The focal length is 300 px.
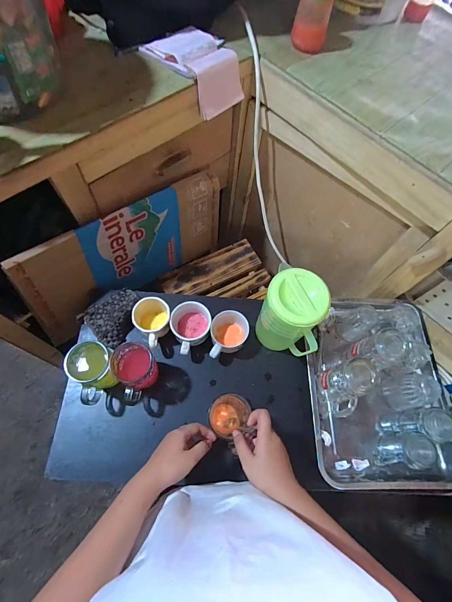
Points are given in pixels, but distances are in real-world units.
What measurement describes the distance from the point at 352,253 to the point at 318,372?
353 millimetres

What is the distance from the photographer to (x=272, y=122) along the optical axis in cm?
70.6

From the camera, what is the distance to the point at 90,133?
1.669 ft

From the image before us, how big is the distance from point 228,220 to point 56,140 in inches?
25.26

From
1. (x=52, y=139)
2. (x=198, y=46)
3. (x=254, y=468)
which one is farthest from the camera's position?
(x=198, y=46)

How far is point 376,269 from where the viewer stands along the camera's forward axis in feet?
2.464

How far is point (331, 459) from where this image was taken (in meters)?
0.594

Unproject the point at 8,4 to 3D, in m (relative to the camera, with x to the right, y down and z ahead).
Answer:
(-0.292, -0.399, 0.404)

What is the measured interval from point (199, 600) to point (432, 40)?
1.071 metres

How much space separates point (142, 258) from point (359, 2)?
2.473ft

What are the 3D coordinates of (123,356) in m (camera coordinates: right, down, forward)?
(-0.194, 0.105, 0.569)

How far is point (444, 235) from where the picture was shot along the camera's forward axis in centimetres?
55.7

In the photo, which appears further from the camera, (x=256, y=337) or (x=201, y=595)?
(x=256, y=337)

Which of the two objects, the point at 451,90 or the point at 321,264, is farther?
the point at 321,264

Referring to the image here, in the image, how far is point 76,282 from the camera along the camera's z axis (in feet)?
2.679

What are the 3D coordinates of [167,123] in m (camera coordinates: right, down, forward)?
(-0.119, -0.363, 0.612)

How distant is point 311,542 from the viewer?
289 mm

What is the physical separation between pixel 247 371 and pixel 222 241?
619mm

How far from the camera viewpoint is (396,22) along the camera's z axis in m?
0.727

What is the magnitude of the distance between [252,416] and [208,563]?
9.83 inches

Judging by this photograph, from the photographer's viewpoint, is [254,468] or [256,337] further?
[256,337]

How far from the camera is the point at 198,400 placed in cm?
63.4

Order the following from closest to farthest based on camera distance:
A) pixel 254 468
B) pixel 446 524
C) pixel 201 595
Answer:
pixel 201 595 < pixel 254 468 < pixel 446 524
